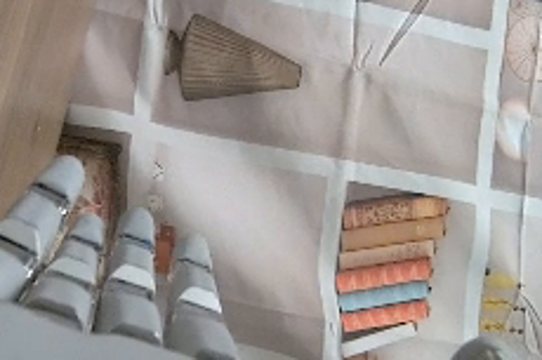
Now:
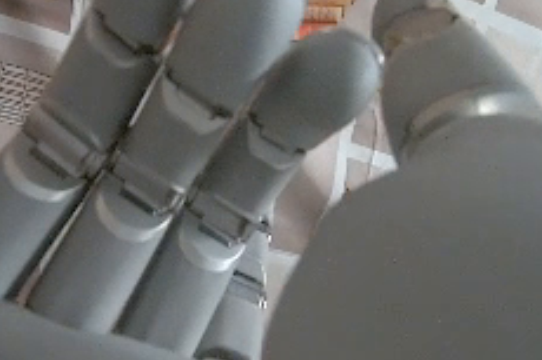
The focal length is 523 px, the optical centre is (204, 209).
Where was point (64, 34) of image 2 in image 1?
hidden
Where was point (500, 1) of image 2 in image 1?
out of view
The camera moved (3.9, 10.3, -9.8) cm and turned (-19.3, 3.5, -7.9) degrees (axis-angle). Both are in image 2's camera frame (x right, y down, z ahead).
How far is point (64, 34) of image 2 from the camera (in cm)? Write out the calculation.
Same point in image 1: hidden, so can't triangulate
Depth ≈ 58.7 cm
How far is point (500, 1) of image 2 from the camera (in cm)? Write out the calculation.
Same point in image 1: out of view, so can't triangulate
Depth ≈ 65.1 cm
